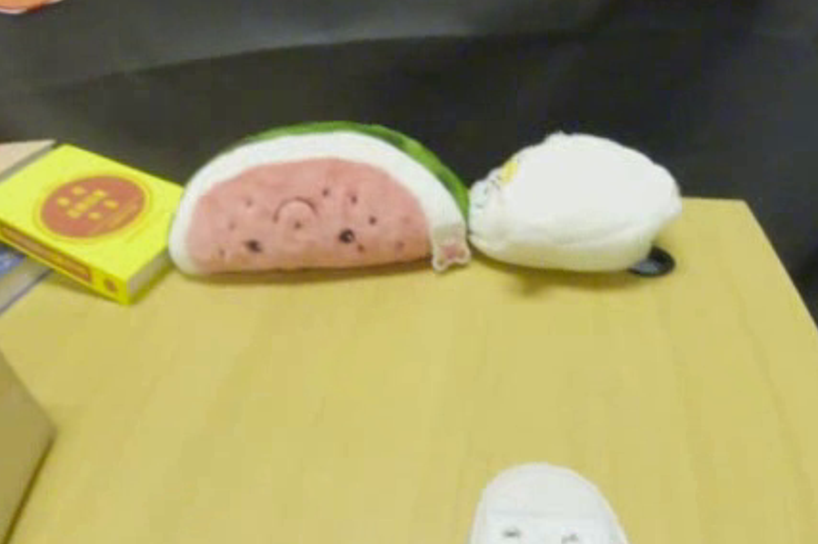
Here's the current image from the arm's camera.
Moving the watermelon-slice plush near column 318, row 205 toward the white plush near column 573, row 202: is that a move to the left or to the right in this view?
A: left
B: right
B
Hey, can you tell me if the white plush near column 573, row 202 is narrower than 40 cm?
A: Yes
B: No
A
